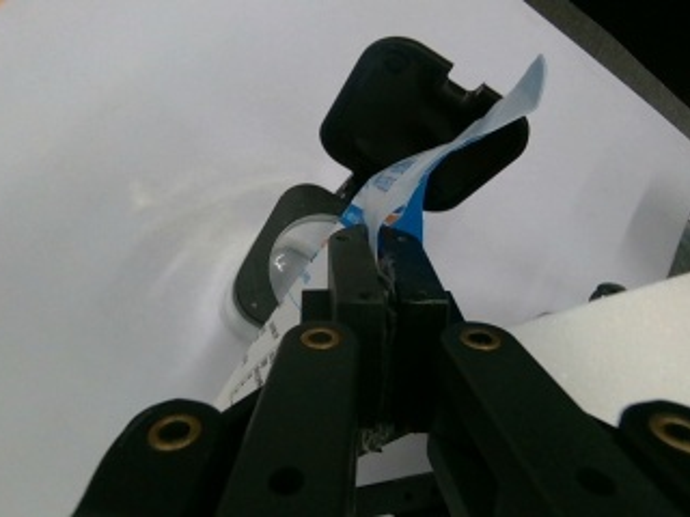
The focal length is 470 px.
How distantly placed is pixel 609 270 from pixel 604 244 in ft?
0.072

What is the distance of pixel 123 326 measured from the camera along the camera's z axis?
0.259 meters

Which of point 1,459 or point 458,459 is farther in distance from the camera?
point 1,459

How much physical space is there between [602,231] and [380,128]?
0.281 m

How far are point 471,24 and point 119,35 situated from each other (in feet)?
0.942

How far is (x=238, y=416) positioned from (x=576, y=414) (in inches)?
1.80

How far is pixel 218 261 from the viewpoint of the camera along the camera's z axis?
28.6cm

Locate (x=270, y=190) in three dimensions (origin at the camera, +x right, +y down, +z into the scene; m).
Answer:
(-0.050, -0.045, 0.310)

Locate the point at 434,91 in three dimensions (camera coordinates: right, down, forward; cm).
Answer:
(3.3, -6.3, 17.7)

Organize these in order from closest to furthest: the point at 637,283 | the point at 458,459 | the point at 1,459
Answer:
the point at 458,459 → the point at 1,459 → the point at 637,283

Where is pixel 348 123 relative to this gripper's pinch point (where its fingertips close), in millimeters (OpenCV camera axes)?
(-4, -65, 91)

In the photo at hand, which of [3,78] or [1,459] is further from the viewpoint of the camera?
[3,78]

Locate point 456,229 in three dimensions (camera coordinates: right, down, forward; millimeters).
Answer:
(82, -22, 350)

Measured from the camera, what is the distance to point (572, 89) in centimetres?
42.7

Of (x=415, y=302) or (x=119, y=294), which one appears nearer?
(x=415, y=302)

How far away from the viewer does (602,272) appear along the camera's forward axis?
0.385m

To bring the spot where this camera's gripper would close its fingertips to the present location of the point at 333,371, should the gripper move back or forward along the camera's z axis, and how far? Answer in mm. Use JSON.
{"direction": "back", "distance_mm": 45}

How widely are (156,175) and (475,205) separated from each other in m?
0.230

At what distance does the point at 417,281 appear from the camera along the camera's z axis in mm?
92

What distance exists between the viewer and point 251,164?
31.0 centimetres

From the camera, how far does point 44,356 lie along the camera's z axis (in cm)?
24.2

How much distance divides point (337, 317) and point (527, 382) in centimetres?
3.4

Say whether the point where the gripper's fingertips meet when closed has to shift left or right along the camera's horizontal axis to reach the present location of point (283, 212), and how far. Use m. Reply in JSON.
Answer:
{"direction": "left", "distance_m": 0.034}

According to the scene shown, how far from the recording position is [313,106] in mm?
338

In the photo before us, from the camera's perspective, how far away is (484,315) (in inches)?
13.34

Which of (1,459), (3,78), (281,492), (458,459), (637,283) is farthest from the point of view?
(637,283)

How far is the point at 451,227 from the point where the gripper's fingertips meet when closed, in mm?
249
